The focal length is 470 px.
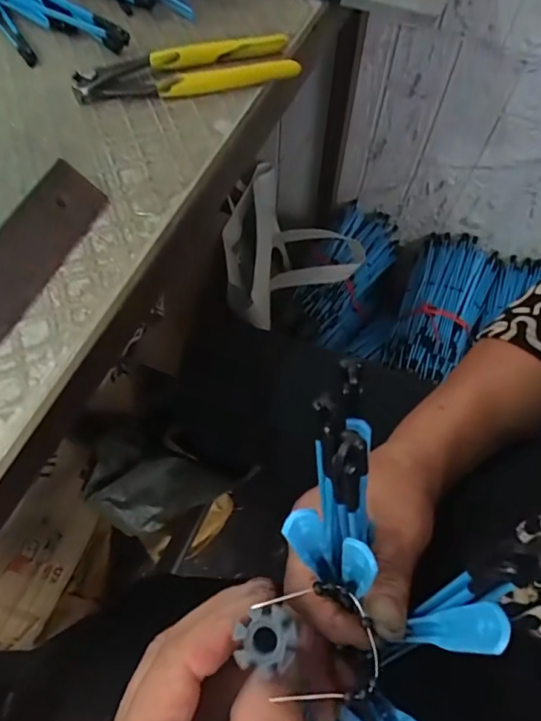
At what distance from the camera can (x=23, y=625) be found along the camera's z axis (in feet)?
2.536

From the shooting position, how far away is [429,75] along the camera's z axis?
0.617 metres

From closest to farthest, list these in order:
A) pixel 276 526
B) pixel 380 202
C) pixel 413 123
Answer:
pixel 413 123
pixel 380 202
pixel 276 526

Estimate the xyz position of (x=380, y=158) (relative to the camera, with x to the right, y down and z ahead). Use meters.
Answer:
(0.178, -0.325, 0.764)

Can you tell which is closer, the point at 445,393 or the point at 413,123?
the point at 445,393

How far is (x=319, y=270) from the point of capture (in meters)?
0.656

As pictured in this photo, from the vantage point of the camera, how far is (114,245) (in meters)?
0.292

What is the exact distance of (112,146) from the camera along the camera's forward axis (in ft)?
1.085

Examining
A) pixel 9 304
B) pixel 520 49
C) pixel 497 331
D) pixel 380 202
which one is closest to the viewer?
pixel 9 304

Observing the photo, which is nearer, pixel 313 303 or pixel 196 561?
pixel 313 303

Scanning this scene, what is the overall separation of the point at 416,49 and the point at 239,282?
0.380 metres

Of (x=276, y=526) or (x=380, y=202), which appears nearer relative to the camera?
(x=380, y=202)

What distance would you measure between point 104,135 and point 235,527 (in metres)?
0.786

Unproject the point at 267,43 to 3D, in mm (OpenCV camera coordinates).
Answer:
(-3, -246, 367)

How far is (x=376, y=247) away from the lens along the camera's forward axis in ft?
2.957

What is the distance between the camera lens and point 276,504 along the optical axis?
96.6cm

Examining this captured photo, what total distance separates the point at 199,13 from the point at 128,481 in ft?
2.289

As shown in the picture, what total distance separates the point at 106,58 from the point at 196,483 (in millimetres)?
692

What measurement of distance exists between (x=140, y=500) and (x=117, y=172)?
667 mm

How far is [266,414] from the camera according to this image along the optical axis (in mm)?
683

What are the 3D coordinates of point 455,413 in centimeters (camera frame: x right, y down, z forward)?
(10.7, 3.1, 27.5)

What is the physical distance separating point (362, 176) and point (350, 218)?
8.9 cm

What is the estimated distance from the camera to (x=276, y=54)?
37.7cm
